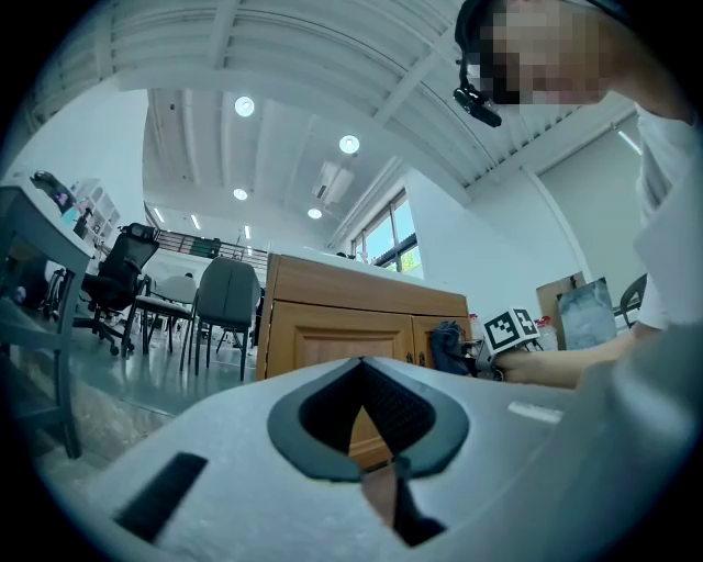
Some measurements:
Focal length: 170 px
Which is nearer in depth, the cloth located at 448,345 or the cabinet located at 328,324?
The cabinet

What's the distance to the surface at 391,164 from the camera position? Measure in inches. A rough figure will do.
160 in

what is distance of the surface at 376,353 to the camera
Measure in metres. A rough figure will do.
0.28 m

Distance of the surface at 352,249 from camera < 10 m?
Yes

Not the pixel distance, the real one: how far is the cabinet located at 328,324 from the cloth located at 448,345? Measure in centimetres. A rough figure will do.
27 cm

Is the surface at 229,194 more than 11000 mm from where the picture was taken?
No

